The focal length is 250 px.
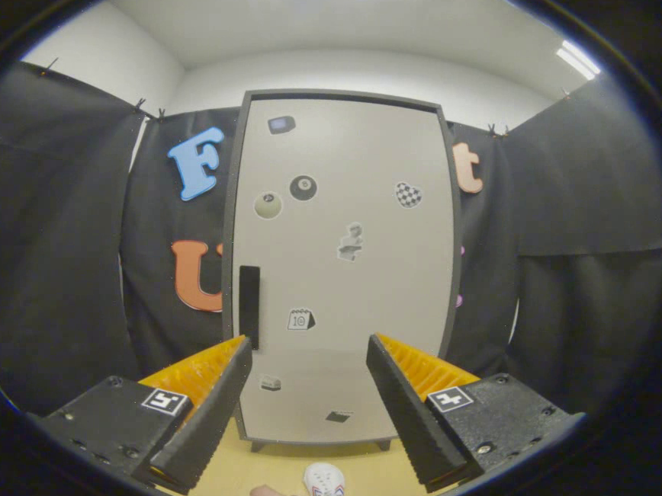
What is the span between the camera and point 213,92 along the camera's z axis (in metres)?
1.148

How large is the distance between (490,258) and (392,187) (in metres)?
0.847

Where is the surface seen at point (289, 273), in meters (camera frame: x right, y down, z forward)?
(-0.062, 0.043, 0.363)

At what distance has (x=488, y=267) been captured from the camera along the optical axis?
0.924 meters

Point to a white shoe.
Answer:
[325, 484]

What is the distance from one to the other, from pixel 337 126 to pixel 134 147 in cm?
104.6

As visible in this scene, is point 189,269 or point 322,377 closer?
point 322,377

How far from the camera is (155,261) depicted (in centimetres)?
81.2

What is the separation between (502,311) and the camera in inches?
35.80

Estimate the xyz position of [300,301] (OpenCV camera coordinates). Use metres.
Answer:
(-0.044, 0.093, 0.361)

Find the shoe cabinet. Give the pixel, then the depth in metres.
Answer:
(339, 270), 0.365 metres

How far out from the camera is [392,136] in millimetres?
366

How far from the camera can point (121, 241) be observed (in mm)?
770

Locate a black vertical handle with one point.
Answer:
[249,305]

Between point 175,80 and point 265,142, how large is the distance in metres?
1.851

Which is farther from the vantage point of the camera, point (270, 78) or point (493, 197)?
point (270, 78)

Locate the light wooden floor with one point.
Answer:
(278, 459)

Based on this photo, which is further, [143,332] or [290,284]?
[143,332]

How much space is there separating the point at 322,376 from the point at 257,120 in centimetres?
51.6

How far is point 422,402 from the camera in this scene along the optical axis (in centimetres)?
7.4

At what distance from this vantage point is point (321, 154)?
1.190 feet
